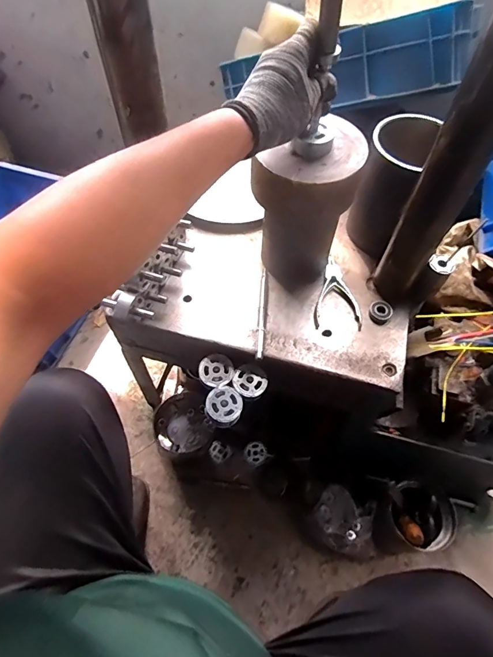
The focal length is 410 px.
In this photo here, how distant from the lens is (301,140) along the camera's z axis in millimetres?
495

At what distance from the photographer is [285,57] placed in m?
0.39

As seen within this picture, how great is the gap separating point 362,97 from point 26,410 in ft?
2.33

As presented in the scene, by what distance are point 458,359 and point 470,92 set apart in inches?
17.34

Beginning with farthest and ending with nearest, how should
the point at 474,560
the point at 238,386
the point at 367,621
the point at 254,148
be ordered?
the point at 474,560 → the point at 238,386 → the point at 367,621 → the point at 254,148

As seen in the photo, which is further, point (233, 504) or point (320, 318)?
point (233, 504)

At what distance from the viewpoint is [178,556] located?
0.87m

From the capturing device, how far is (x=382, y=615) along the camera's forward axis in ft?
1.53

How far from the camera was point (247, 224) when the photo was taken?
72.3 centimetres

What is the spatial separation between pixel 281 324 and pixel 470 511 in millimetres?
660

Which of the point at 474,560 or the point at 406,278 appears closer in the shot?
the point at 406,278

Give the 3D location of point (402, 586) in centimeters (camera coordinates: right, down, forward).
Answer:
(17.5, 28.7, 47.6)

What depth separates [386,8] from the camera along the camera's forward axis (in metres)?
0.64

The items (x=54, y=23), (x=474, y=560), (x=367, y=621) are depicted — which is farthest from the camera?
(x=54, y=23)

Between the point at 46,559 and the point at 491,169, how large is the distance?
3.236ft

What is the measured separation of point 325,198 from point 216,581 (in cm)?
76.4

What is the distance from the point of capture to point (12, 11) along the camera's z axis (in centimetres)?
104.8

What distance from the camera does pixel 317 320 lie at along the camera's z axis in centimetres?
63.8

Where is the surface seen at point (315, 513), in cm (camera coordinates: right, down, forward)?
(13.9, 36.7, 84.3)

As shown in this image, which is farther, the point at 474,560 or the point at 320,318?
the point at 474,560

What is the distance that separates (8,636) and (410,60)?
842mm

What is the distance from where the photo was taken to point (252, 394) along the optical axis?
0.61 m

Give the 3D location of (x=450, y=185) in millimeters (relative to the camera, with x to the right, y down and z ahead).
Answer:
(240, -169, 470)
